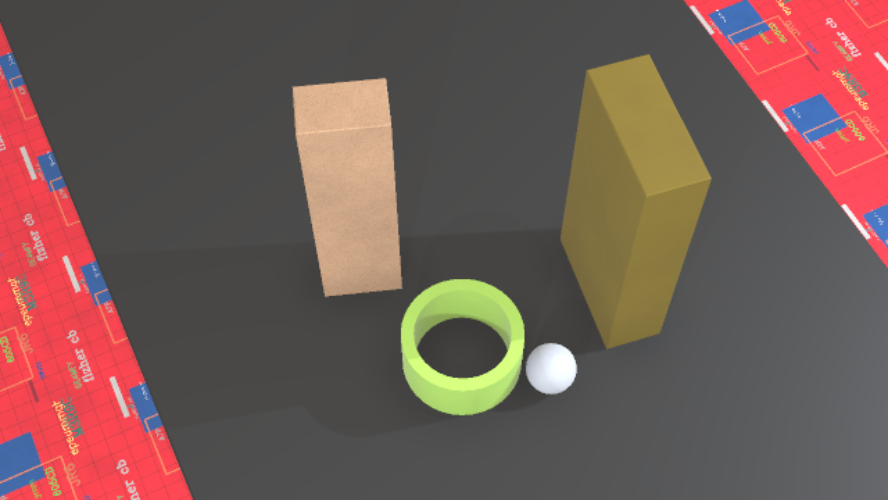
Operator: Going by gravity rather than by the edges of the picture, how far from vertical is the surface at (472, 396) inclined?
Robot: About 1°
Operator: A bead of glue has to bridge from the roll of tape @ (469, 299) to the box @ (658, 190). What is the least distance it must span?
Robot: About 66 millimeters
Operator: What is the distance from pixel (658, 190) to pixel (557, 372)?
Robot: About 208 millimeters
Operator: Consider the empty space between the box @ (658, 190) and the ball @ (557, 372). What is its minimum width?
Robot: About 34 millimeters
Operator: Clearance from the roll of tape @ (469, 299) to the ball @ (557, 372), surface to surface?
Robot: About 4 millimeters
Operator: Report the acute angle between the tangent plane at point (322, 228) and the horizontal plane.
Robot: About 90°
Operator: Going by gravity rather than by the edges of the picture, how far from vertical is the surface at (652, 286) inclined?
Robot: About 0°
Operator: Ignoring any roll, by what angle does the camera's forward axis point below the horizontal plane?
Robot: About 60°
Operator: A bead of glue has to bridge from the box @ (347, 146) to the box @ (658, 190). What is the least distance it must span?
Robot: About 138 millimeters
